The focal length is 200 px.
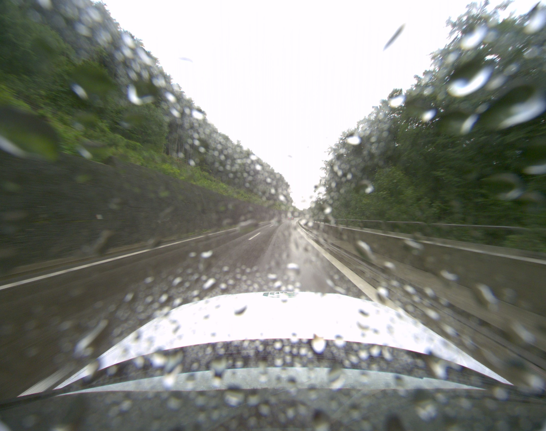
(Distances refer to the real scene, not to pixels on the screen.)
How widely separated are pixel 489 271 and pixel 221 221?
2503cm

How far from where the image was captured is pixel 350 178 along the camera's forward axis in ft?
145

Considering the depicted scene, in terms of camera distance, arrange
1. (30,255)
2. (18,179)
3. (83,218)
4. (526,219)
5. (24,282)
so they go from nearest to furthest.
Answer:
(24,282), (30,255), (18,179), (83,218), (526,219)

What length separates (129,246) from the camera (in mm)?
10163

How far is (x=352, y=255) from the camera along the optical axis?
7437 mm

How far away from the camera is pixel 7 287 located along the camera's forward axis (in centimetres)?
453

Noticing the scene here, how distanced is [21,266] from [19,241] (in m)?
0.76

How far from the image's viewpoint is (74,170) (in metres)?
8.90

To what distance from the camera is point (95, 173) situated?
9940 millimetres

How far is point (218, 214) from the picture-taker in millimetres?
26034

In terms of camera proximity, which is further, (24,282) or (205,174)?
(205,174)

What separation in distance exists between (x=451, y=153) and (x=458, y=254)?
16.2 metres

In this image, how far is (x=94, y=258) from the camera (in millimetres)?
7568

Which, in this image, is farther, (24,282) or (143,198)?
(143,198)

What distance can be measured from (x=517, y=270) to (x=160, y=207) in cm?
1630

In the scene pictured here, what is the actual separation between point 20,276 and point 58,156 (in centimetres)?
553

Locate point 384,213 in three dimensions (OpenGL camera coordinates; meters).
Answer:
(9.10, 0.10, -17.20)

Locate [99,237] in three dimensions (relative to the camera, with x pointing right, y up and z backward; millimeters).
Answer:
(-7670, -995, -8835)

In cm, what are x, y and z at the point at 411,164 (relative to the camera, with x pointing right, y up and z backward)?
(2007, 729, -3052)

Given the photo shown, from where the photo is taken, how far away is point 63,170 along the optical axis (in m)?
8.45

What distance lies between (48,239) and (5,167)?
2535 millimetres

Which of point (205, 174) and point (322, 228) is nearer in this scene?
point (322, 228)

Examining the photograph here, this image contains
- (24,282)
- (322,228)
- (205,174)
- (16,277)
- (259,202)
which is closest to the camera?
(24,282)
